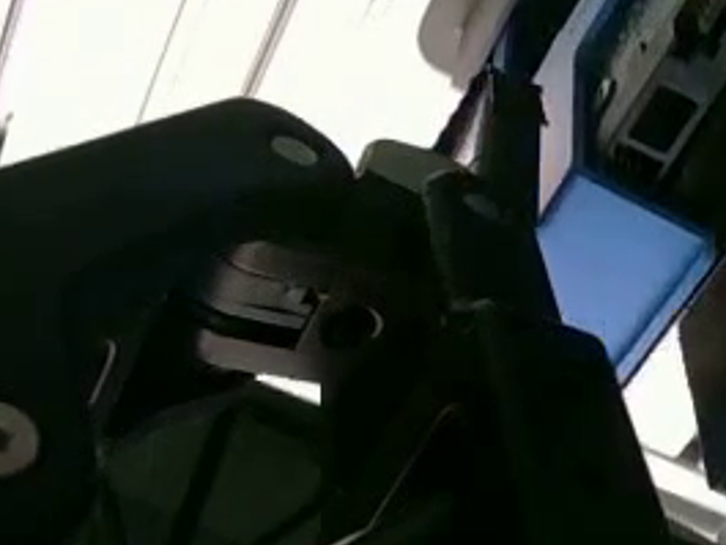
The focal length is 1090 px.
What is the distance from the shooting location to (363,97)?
0.307 meters

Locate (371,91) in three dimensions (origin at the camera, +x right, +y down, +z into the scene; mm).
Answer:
(3, -50, 306)

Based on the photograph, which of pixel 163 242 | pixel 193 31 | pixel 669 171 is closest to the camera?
pixel 163 242

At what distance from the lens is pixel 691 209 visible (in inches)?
5.20

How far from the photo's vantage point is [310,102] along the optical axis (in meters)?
0.311

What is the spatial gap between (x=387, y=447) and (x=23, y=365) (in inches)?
1.37

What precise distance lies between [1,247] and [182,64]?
0.768 ft

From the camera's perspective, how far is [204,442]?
1.414 meters

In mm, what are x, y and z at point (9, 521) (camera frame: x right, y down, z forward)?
(-20, 14, 66)

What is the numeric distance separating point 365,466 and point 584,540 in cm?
3.2

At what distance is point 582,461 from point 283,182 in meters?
0.040

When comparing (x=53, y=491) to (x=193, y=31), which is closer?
(x=53, y=491)

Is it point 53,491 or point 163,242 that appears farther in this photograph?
point 163,242

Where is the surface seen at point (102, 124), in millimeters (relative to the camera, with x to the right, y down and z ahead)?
(-72, -42, 326)

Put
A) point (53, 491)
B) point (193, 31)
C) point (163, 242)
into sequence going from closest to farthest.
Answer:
point (53, 491) < point (163, 242) < point (193, 31)

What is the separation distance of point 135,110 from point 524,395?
25.5 cm

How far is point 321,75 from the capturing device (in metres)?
0.306

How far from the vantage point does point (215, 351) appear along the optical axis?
4.09 inches

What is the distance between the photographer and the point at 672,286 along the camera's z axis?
5.09 inches

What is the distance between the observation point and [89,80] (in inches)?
12.52

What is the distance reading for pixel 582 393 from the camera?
86 millimetres

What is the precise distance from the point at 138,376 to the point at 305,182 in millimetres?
23
